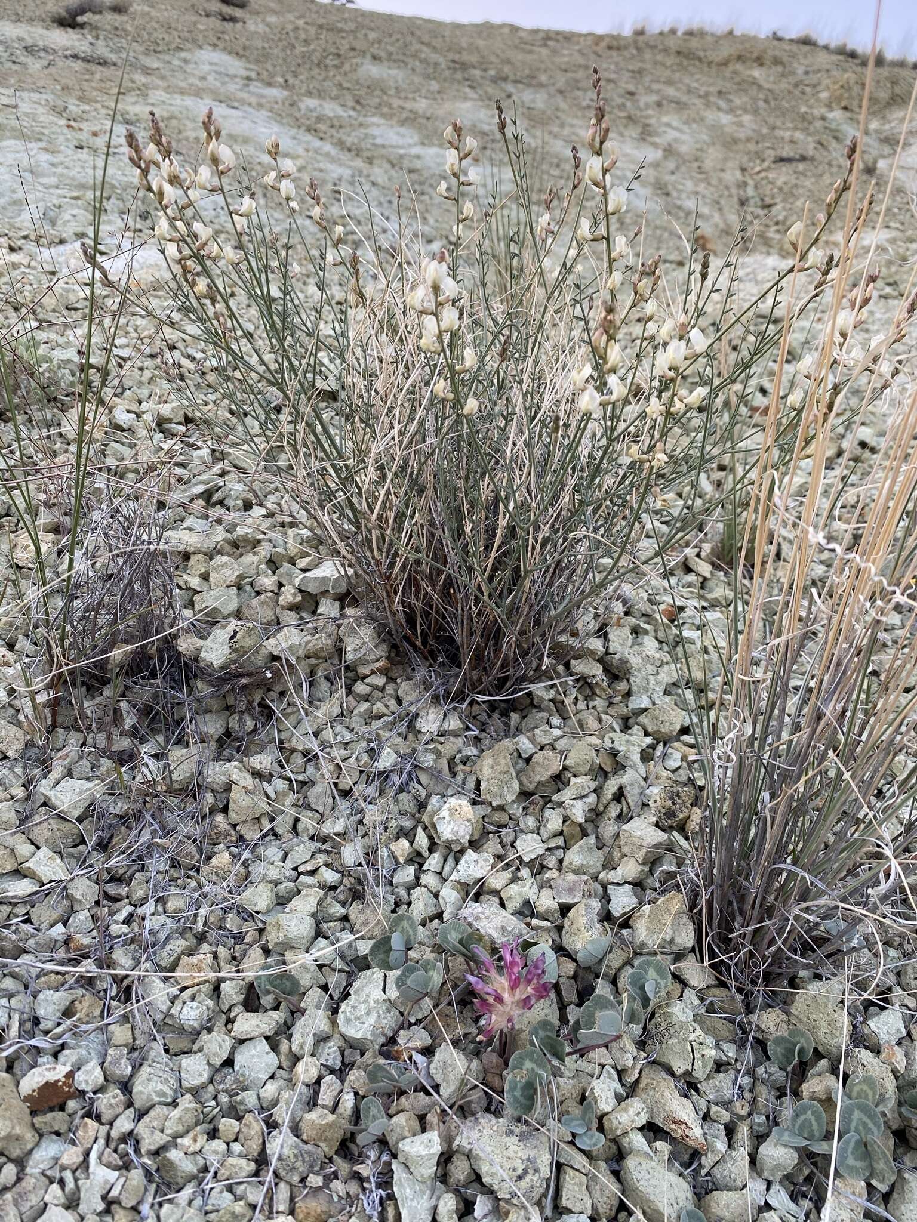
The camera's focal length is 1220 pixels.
In the depth comparison of the large pale rock at (506, 1156) and the dried grass clump at (119, 582), the closer one is the large pale rock.
Edge to edge, the shrubby legume plant at (474, 383) spans 313 millimeters.
In terms of distance to the camera, between the pink flowering plant at (506, 987) and the shrubby legume plant at (474, 383) the larger belongs to the shrubby legume plant.
From the dried grass clump at (119, 582) to the shrubby legume plant at (474, 383) it is 198 millimeters.
